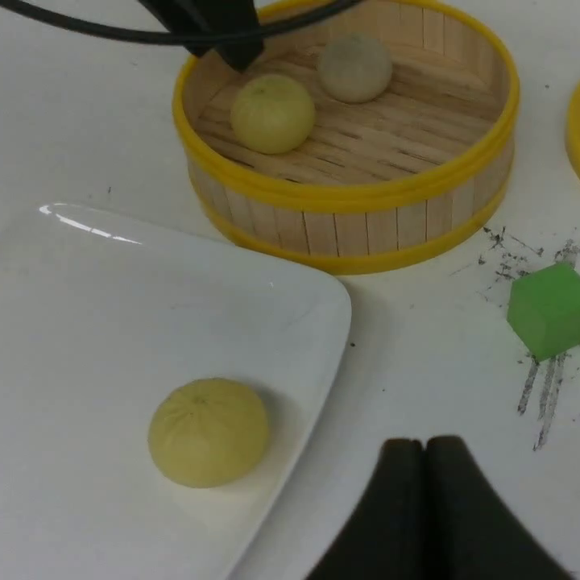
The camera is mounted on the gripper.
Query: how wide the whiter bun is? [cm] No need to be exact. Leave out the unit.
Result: 5
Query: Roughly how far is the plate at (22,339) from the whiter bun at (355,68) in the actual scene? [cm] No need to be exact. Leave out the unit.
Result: 27
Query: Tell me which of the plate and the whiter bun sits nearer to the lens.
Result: plate
